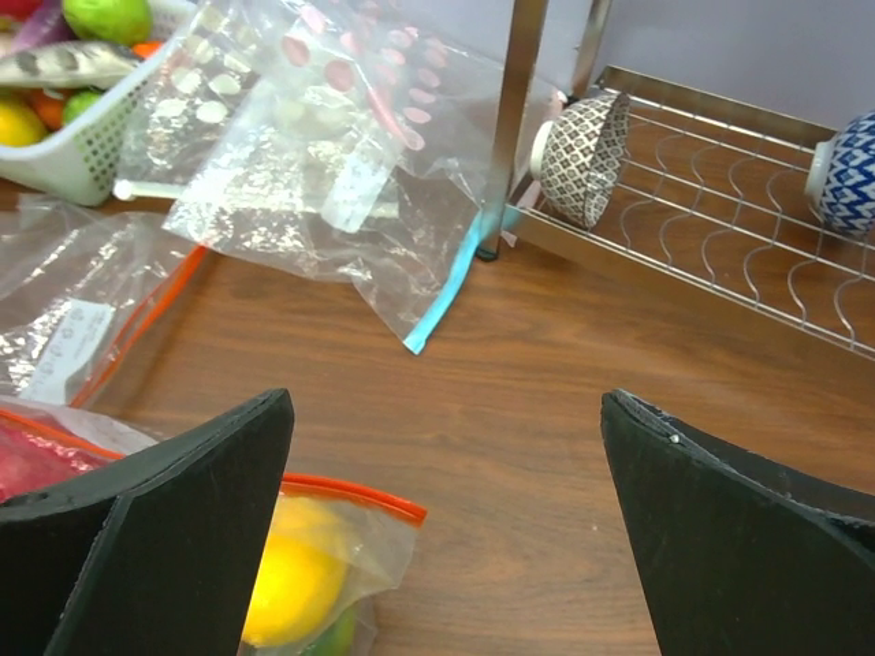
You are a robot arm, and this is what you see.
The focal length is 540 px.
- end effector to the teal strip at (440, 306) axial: 9.7 inches
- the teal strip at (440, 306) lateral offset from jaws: left 0.2 inches
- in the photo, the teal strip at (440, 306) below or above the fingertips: above
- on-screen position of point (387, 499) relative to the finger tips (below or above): below
